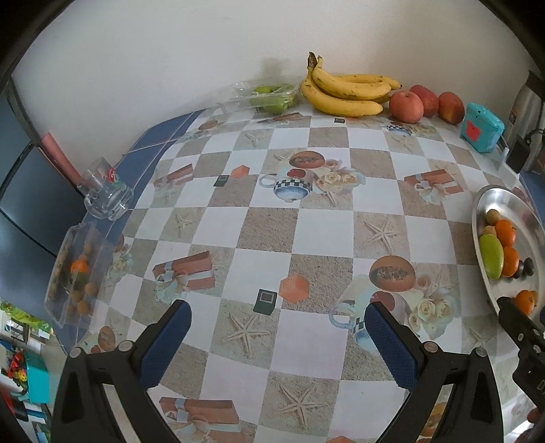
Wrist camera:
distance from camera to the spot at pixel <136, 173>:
40.8 cm
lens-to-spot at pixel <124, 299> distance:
24.0 cm
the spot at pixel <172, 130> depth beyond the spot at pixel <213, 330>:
28.6 cm
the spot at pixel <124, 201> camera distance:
33.8 cm
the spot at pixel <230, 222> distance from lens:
26.6 cm
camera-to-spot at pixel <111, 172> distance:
29.7 cm
